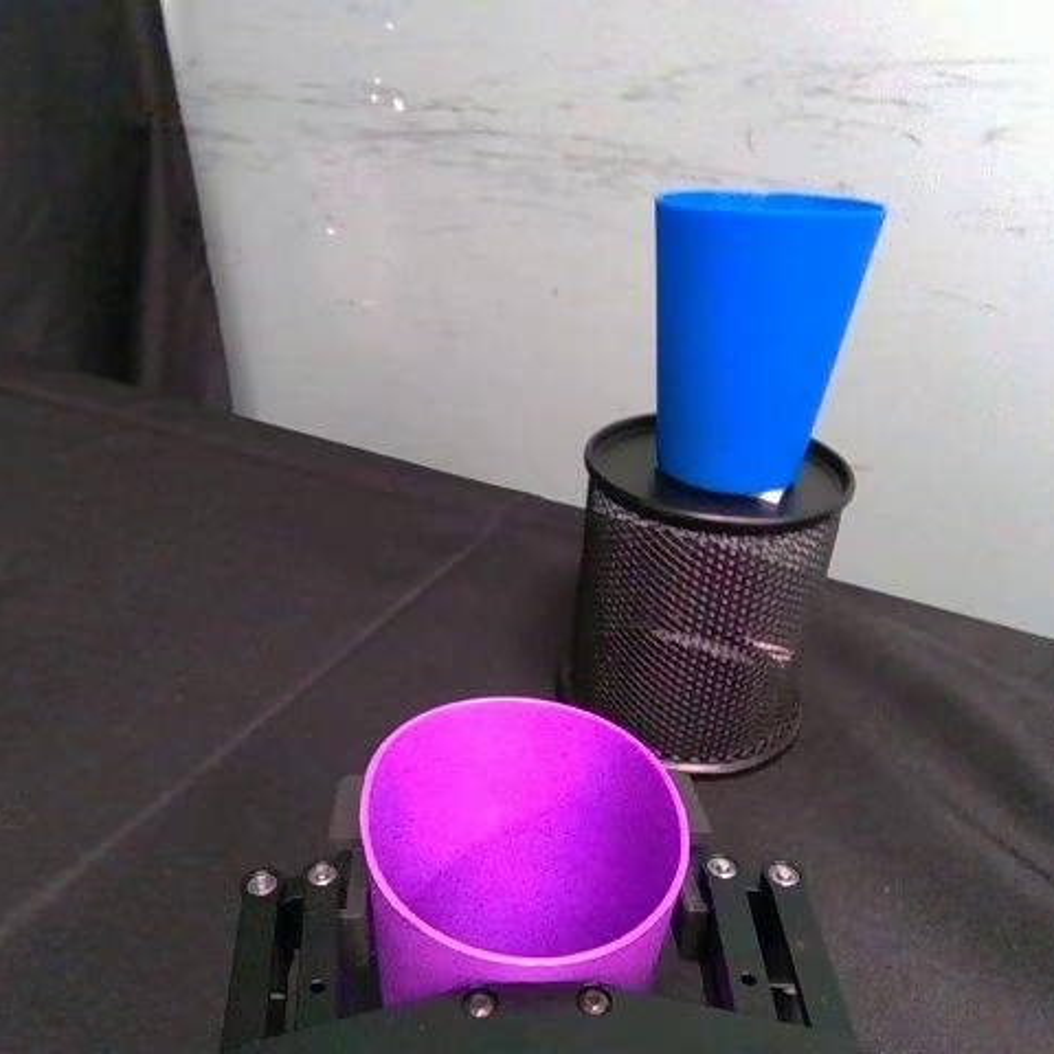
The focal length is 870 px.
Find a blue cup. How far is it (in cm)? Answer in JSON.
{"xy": [763, 273], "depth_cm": 22.4}
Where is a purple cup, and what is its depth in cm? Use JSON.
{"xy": [523, 828], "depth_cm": 16.5}
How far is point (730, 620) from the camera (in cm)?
26.0
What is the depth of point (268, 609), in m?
0.374
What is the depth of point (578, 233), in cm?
68.9
